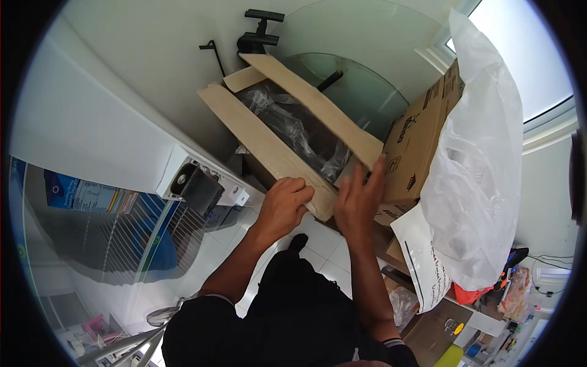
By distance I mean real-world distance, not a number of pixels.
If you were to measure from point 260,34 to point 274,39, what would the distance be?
0.194ft

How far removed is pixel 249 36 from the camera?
1.843ft

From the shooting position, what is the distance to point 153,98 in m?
0.550

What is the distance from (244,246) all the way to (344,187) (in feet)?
0.792

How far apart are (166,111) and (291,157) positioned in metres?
0.627

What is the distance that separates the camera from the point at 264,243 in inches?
14.24

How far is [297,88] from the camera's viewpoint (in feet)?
1.416

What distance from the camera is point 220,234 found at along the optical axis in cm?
121.3

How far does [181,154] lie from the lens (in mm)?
119

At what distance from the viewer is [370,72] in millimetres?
575

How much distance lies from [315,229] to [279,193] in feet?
3.570

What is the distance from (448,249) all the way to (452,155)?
107mm

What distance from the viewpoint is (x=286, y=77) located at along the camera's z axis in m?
0.456

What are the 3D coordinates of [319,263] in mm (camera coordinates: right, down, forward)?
(180, 689, 1382)

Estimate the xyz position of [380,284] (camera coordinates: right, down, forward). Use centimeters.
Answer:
(18.8, 23.9, 34.1)

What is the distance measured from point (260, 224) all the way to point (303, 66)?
2.249 ft

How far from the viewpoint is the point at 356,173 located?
0.390 metres

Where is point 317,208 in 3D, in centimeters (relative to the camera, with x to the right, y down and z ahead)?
(4.7, 7.2, 42.3)
